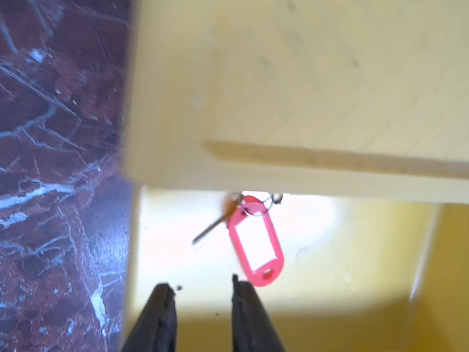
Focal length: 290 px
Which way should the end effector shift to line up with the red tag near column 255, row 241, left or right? Right
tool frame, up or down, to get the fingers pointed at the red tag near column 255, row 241 Down
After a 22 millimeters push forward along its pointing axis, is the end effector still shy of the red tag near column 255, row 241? Yes
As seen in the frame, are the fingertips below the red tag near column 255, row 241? Yes
